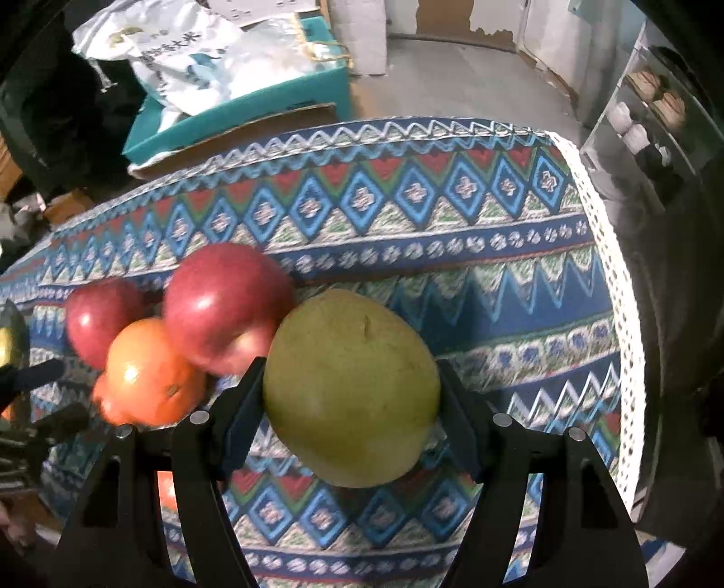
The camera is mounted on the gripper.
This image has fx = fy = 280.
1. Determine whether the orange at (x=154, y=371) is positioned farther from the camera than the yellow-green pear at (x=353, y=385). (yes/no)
yes
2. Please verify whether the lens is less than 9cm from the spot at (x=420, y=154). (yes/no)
no
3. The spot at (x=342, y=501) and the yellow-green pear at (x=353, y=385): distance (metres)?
Somewhere around 0.108m.
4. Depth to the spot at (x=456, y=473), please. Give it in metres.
It's roughly 0.129m from the lens.
